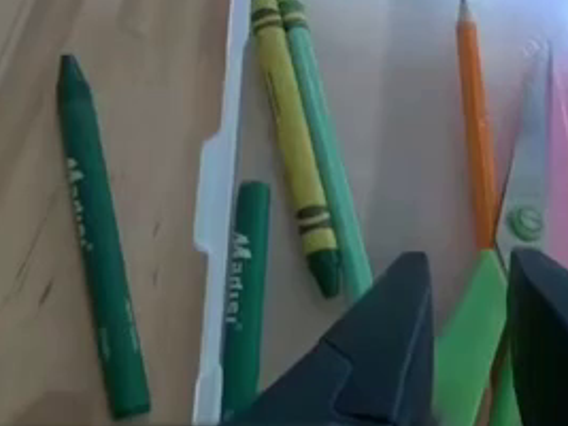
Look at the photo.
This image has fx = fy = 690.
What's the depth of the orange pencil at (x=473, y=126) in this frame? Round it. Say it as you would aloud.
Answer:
Twenty-one centimetres.
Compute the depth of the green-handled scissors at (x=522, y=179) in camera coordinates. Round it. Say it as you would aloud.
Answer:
Twenty-one centimetres.
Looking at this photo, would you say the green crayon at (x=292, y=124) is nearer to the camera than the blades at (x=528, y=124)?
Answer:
Yes.
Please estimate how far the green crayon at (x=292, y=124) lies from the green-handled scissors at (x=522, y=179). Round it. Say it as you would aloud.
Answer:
Eight centimetres.
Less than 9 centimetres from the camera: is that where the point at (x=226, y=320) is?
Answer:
No.
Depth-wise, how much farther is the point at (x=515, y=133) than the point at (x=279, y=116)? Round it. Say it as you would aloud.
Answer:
Three centimetres.
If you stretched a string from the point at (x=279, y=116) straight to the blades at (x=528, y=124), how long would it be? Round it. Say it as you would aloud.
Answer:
Nine centimetres.
